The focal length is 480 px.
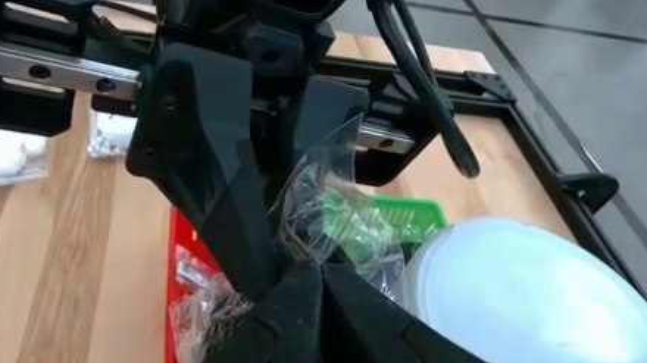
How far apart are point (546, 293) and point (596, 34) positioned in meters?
4.053

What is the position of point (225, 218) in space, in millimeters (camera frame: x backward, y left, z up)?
(-138, 29, -11)

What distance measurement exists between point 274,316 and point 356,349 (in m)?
0.014

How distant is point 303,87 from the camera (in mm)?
167

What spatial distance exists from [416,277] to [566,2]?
14.503 ft

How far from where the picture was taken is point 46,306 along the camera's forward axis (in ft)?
1.096

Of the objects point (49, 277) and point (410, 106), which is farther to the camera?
point (49, 277)

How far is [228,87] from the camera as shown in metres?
0.149

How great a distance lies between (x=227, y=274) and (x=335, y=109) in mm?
71

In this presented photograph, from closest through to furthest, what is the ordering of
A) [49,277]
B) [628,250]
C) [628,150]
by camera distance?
[49,277] → [628,250] → [628,150]

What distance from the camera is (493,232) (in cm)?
20.2

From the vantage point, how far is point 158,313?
35.6 cm

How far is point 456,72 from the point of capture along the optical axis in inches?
28.31

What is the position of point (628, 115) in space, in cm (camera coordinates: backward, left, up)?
(-286.7, -170.4, 36.9)

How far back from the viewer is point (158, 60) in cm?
14.2

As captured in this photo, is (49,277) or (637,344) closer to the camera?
(637,344)

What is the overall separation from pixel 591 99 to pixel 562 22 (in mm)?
979

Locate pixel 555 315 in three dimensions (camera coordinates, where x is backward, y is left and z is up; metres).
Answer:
(-0.180, -0.083, -0.049)

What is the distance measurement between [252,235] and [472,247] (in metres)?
0.099

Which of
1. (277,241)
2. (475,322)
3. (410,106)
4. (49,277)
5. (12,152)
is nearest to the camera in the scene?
(277,241)

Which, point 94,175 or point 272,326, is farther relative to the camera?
point 94,175

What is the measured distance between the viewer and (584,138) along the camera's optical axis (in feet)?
8.395

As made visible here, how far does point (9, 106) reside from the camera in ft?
0.511
